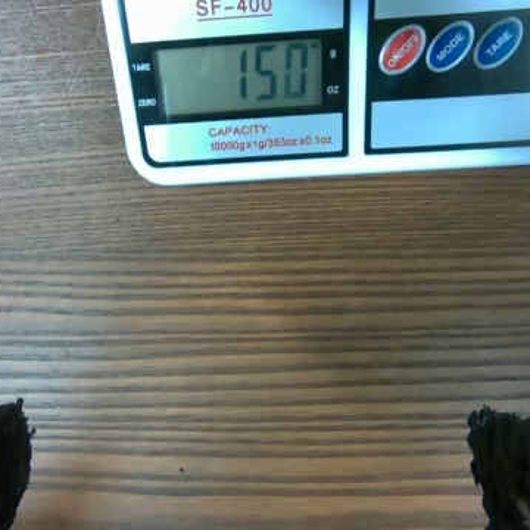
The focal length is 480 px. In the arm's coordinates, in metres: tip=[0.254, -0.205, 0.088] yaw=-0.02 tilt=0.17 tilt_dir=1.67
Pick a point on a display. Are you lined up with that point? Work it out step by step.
Display: at (258, 75)
Where the gripper would land: (264, 280)
Error right in the picture ~ -0.002 m
Error up in the picture ~ 0.075 m
Picture right, in the arm's axes = (cos(yaw), sin(yaw)) = (cos(-0.02), sin(-0.02)) = (1.000, -0.020)
Picture up, in the arm's axes = (-sin(yaw), cos(yaw)) = (0.020, 1.000)
Move = error right * picture right + error up * picture up = -0.002 * (1.000, -0.020) + 0.075 * (0.020, 1.000) = (-0.001, 0.075) m
New position = tip + move = (0.254, -0.205) + (-0.001, 0.075) = (0.253, -0.130) m
Distance to move = sqrt((-0.001)**2 + 0.075**2) = 0.075 m
Lined up (within 0.02 m)? 0.075 >= 0.02, so no
